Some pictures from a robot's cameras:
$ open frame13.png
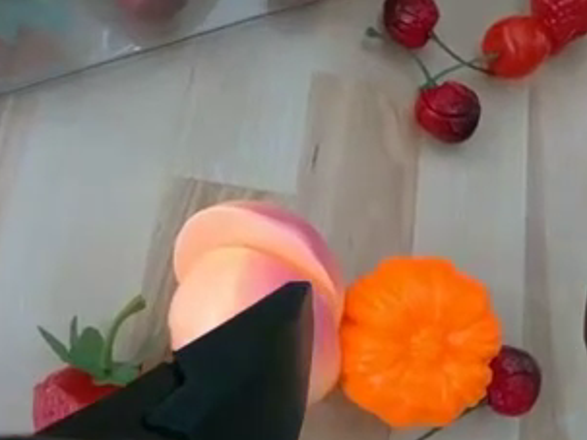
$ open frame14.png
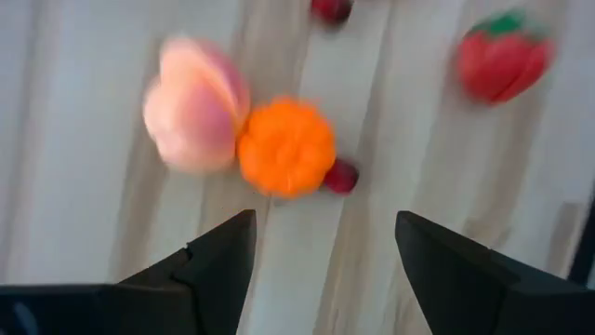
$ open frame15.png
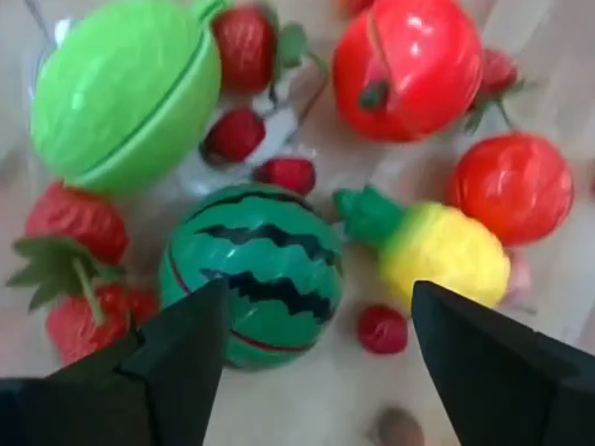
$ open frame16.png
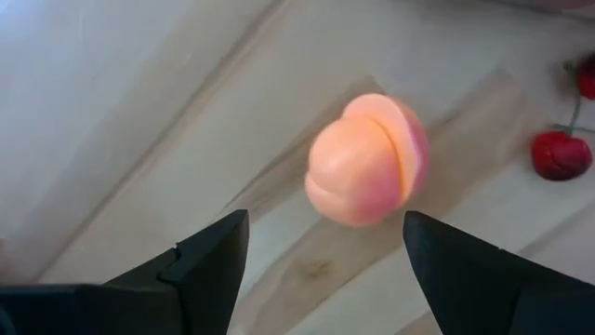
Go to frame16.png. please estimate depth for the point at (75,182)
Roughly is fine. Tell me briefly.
Roughly 19 centimeters from the viewpoint.
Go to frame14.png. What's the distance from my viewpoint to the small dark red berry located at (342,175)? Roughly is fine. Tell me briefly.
Close to 17 centimeters.
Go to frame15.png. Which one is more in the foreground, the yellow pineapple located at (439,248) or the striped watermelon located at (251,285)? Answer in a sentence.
Pretty sure it's the striped watermelon.
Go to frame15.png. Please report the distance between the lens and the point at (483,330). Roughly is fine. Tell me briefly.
About 8 centimeters.
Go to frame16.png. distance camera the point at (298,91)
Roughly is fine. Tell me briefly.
Approximately 16 centimeters.
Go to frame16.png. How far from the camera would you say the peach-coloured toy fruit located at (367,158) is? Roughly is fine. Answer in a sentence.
That's 13 centimeters.
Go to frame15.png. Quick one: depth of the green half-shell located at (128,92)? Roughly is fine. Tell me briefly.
Somewhere near 12 centimeters.
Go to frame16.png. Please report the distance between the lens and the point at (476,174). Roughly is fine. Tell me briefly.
Estimated at 16 centimeters.
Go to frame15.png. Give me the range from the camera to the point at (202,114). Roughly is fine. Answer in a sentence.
It's roughly 13 centimeters from the lens.
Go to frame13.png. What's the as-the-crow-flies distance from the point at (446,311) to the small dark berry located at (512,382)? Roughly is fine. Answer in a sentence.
The distance is about 4 centimeters.
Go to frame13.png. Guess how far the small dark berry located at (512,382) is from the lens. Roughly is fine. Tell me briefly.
Maybe 19 centimeters.
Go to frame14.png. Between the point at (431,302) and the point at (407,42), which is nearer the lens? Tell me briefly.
Should be the point at (431,302).
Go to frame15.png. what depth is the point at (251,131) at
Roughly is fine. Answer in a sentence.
The camera is 16 centimeters from the point at (251,131).
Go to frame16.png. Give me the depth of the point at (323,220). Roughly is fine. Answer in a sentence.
It's roughly 17 centimeters from the lens.
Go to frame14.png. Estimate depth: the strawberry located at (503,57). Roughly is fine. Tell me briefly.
Looks like 16 centimeters.
